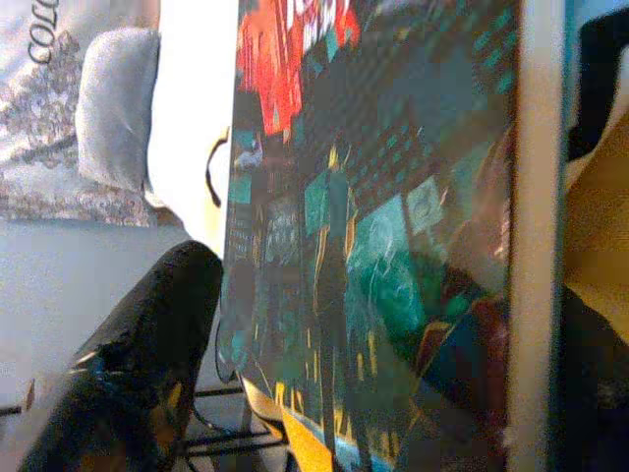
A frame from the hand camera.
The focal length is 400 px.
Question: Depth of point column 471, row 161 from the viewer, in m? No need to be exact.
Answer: 0.07 meters

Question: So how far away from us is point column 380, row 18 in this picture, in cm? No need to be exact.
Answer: 9 centimeters

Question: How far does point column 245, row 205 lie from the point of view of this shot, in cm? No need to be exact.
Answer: 18 centimeters

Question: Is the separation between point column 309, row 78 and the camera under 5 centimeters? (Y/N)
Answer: N

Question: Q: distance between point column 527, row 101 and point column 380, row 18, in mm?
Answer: 47 millimeters

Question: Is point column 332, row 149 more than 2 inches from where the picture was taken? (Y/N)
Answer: Y

